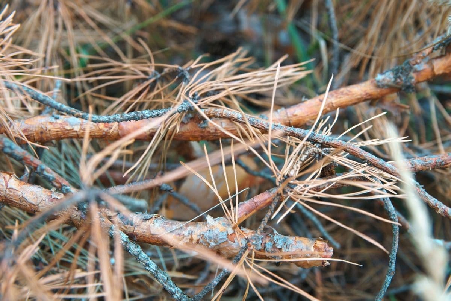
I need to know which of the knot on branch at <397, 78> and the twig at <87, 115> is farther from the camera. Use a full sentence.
Between the knot on branch at <397, 78> and the twig at <87, 115>, the greater distance from the camera belongs to the knot on branch.
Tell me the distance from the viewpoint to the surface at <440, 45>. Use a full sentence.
The distance from the camera to the surface at <440, 45> comes out to 12.2 inches.
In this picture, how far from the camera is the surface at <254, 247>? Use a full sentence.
Along the camera's viewing axis, the surface at <254, 247> is 10.0 inches out.
